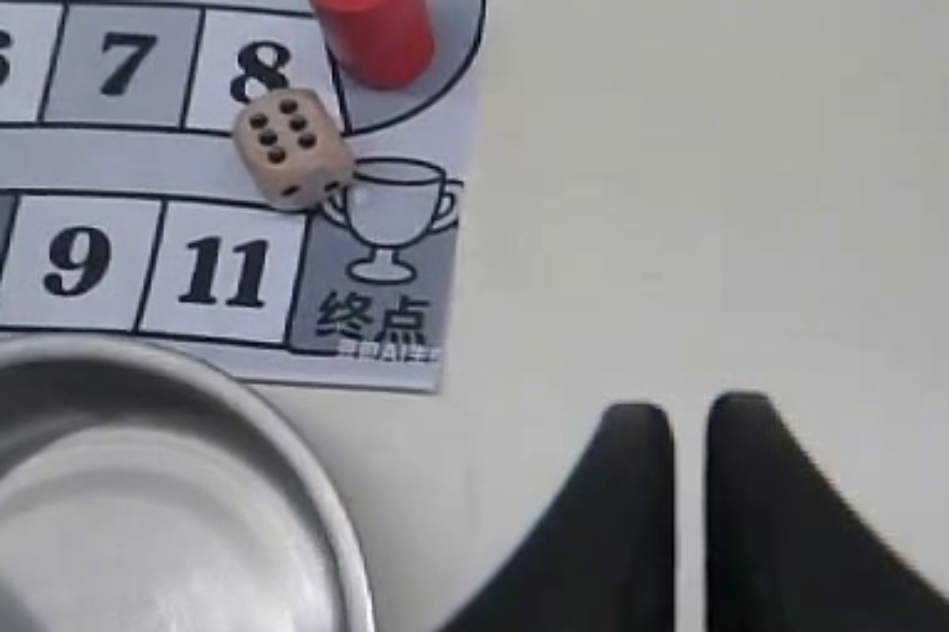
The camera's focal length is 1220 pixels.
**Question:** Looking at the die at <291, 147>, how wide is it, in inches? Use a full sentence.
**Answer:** To fit around the die at <291, 147>, the fingers should spread 1.1 in.

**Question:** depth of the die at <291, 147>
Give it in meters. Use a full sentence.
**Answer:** The distance between the lens and the die at <291, 147> is 0.373 m.

